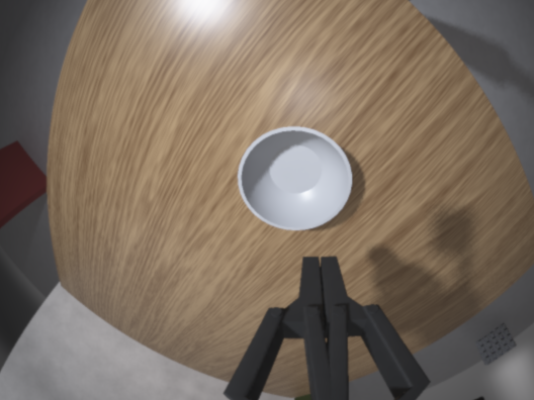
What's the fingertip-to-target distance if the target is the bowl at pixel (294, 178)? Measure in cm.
10.9
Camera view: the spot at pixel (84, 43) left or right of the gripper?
left
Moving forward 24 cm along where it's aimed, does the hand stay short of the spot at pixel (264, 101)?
no
